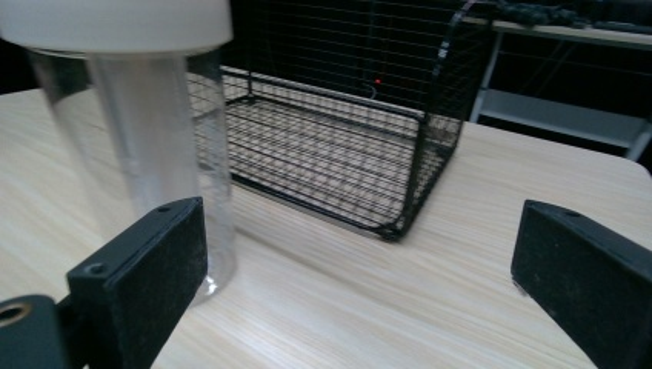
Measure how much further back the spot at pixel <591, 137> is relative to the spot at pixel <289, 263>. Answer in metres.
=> Depth difference is 1.444 meters.
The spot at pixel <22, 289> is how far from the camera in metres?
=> Maybe 0.204 meters.
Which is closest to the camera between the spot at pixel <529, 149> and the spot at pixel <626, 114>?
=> The spot at pixel <529, 149> is the nearer one.
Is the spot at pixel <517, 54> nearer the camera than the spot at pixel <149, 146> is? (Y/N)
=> N
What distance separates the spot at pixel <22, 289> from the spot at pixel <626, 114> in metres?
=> They're about 2.249 meters apart.
